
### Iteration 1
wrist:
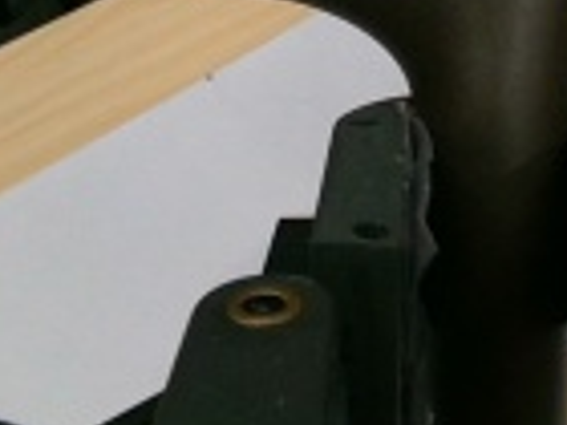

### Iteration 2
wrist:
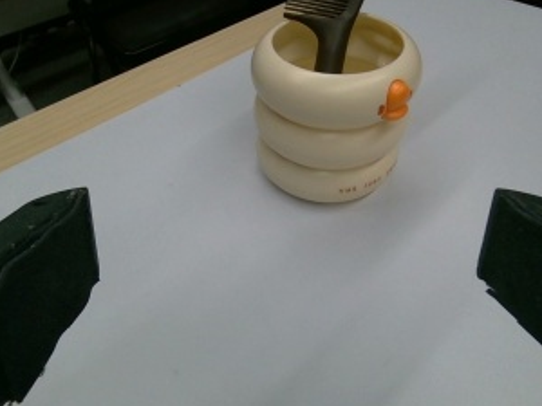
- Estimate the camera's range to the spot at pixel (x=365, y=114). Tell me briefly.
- About 8.5 inches from the camera.
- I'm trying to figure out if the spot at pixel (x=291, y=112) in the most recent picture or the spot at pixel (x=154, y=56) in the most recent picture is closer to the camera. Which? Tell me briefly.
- Looks like the spot at pixel (x=291, y=112) in the most recent picture.
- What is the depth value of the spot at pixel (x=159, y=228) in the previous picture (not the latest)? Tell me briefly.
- Its depth is about 12.2 inches.
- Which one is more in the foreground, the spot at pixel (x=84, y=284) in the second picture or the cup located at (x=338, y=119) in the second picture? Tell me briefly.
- I'd say the spot at pixel (x=84, y=284) in the second picture.
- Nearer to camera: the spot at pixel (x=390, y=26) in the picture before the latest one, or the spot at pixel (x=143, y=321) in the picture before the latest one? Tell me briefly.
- the spot at pixel (x=390, y=26) in the picture before the latest one
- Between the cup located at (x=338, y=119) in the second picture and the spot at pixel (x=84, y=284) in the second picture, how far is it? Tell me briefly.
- roughly 6.6 inches
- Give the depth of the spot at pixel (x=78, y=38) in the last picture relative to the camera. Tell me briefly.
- Roughly 72.0 inches.
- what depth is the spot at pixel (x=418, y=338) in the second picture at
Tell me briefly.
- Roughly 8.6 inches from the viewpoint.
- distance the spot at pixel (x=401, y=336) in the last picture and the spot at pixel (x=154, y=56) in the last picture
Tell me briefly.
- 37.0 inches or so.
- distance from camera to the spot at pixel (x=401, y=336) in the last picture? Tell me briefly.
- It's 8.6 inches away.
